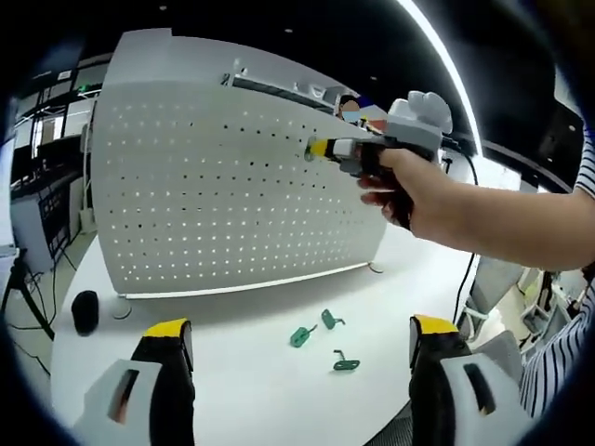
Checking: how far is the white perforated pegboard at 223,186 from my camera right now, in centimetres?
28.6 centimetres
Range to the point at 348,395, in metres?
0.211 metres
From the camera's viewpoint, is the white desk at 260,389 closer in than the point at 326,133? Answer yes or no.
Yes
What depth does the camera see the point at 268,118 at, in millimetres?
272 millimetres
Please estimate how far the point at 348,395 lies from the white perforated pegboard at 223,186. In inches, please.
14.9 inches
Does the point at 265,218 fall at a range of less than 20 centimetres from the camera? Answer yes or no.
No
